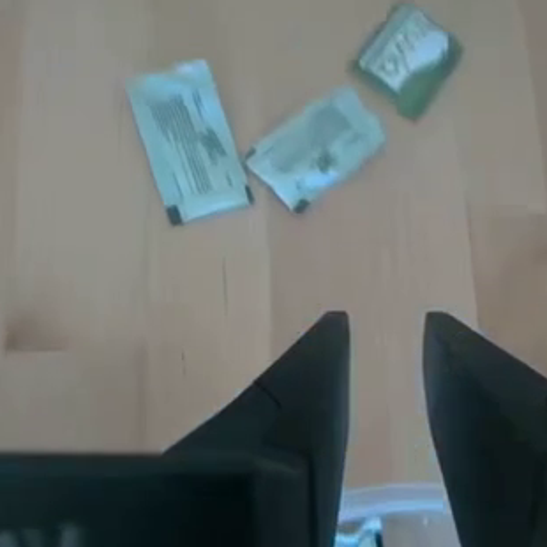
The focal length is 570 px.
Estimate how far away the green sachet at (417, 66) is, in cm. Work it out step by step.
True size ≈ 4.0 cm
Endpoints: (374, 33), (441, 85)
Size in pixels = √((441 − 374)² + (85 − 33)²) = 85 px
Depth = focal length × true size ÷ size in pixels = 570 × 4.0 ÷ 85 = 26.8 cm
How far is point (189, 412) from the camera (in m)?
0.21
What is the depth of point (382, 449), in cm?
23.0
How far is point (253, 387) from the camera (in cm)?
7.2
